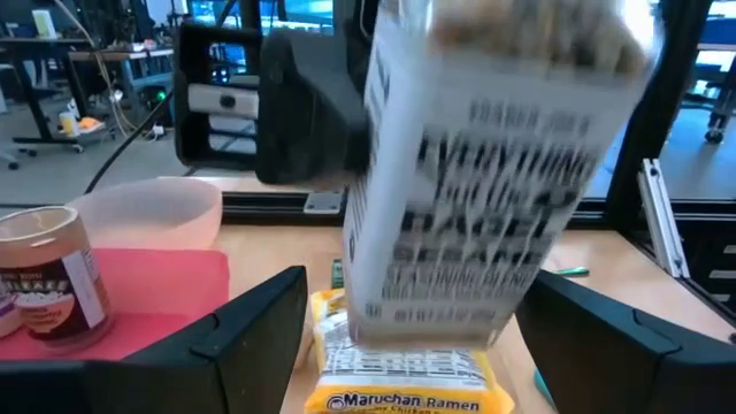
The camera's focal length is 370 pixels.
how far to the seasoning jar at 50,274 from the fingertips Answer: My estimate: 30.7 centimetres.
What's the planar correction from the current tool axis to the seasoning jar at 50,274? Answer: It's 25.5 centimetres left and 8.6 centimetres down.
